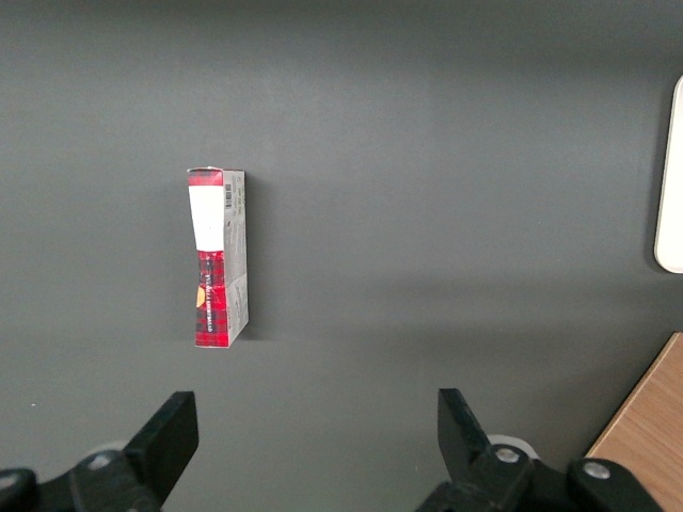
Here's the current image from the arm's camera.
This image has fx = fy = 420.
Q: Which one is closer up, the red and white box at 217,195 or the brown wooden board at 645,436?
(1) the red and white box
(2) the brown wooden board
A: (1)
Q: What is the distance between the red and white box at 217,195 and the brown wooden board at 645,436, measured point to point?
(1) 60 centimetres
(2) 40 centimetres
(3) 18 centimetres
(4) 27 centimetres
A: (1)
